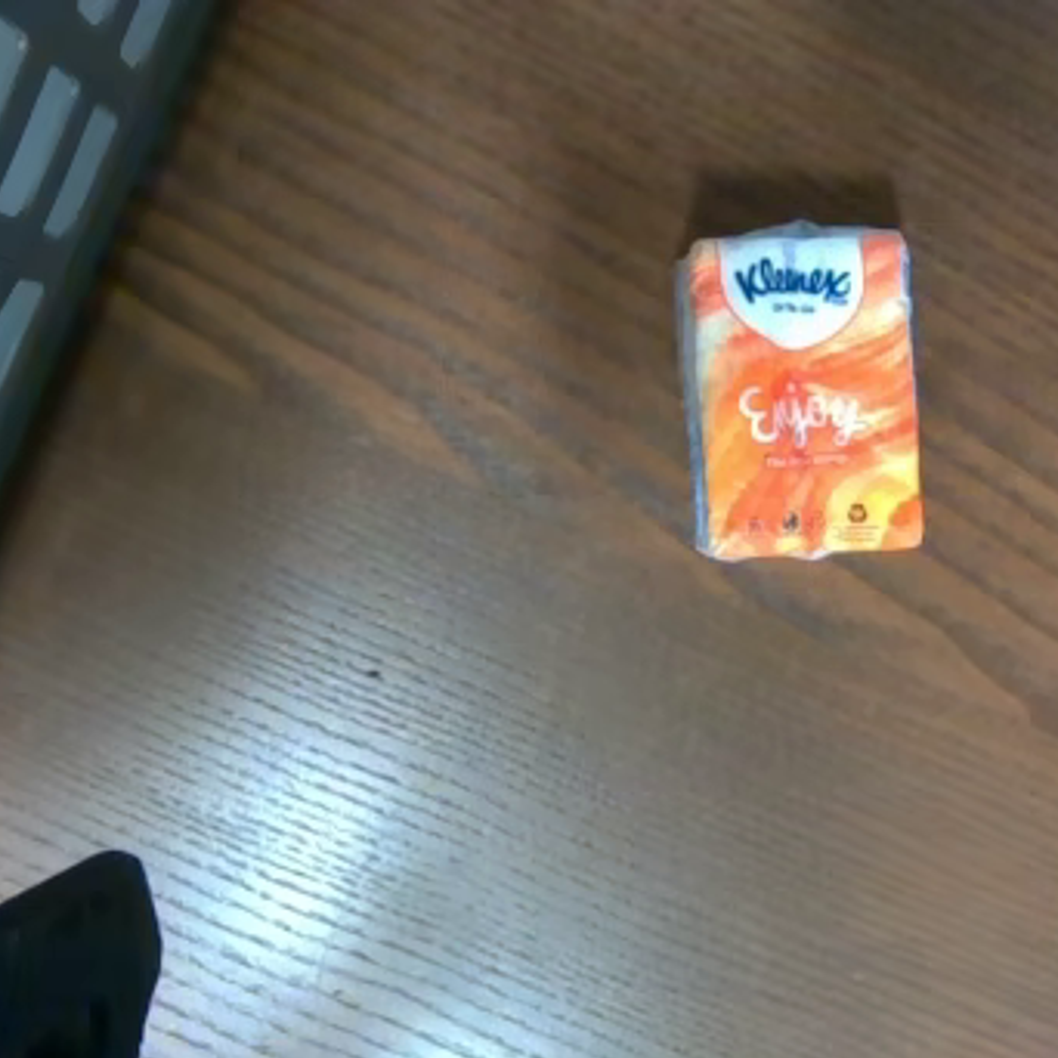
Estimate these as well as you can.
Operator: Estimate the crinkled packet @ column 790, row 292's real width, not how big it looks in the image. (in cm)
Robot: ~5.4 cm.
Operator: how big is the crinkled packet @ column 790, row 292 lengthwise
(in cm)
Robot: ~7.6 cm.
